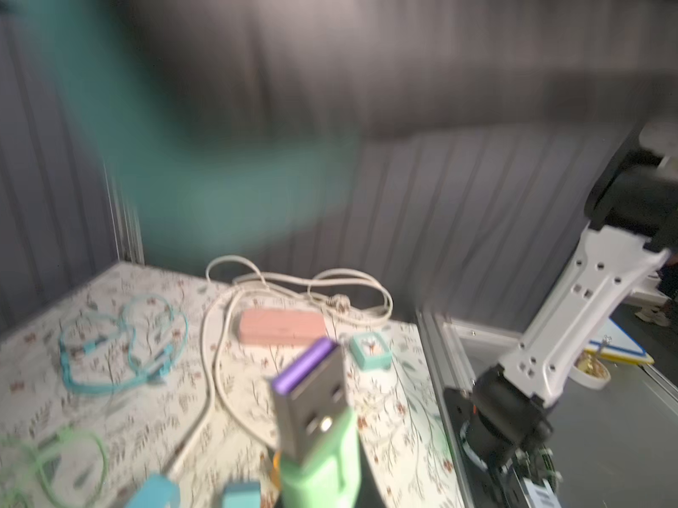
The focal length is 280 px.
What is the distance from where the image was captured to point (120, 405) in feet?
1.247

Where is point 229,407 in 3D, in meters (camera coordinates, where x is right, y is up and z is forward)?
(-0.158, -0.207, 0.403)

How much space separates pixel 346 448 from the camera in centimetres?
7.3

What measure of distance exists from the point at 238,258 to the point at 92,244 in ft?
1.009

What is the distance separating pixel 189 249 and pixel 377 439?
56.4 centimetres

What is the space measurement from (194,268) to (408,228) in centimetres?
53.0

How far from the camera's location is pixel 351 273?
0.678 m

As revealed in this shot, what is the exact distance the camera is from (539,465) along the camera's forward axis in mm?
442

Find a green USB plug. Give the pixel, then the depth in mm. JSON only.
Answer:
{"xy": [318, 440], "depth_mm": 73}

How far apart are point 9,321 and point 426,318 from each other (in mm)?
811

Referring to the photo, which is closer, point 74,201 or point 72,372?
point 72,372

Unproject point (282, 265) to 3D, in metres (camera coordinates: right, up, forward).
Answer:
(-0.139, -0.027, 0.688)

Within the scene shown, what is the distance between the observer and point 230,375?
45.6cm

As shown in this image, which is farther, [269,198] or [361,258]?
[361,258]

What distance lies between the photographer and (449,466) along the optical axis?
0.412 metres

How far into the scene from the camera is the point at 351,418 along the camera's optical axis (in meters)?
0.087

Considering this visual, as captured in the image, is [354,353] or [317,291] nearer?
[354,353]

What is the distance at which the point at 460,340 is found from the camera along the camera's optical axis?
0.658m
